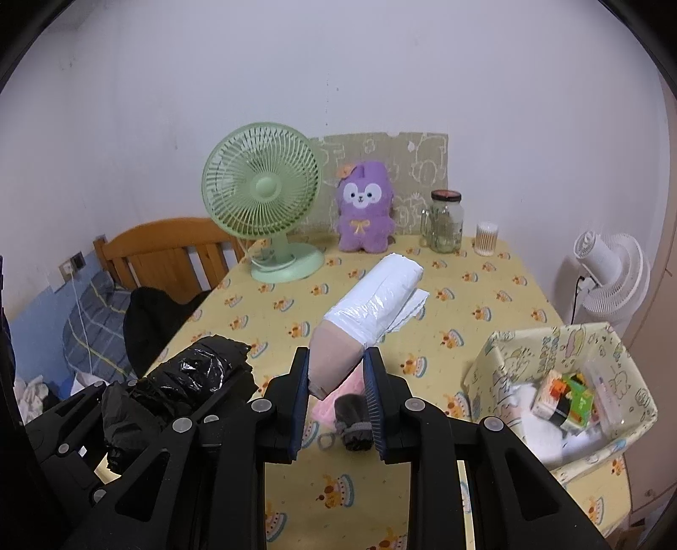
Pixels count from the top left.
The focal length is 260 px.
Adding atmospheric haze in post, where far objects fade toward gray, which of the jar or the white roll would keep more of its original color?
the white roll

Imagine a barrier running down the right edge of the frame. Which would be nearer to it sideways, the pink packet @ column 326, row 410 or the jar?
the jar

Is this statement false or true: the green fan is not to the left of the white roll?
false

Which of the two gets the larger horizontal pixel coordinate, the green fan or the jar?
the jar

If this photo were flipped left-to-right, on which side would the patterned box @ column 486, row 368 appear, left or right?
left

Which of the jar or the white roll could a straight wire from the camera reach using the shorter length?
the white roll

